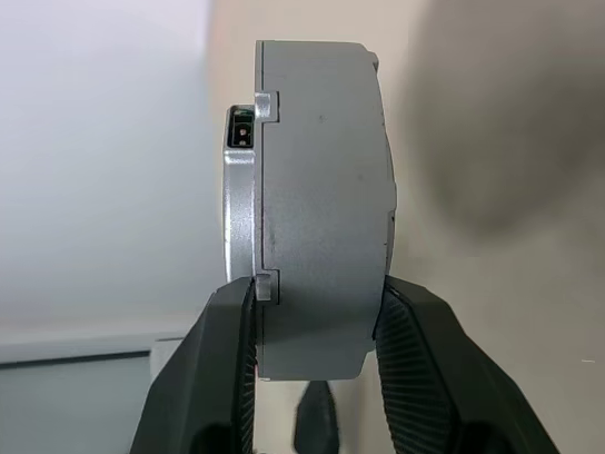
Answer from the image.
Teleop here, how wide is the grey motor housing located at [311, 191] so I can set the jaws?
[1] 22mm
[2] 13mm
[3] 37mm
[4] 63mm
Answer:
3
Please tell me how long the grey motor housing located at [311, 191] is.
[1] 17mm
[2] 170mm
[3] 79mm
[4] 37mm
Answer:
3
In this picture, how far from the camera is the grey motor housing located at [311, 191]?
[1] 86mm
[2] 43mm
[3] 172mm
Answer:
1
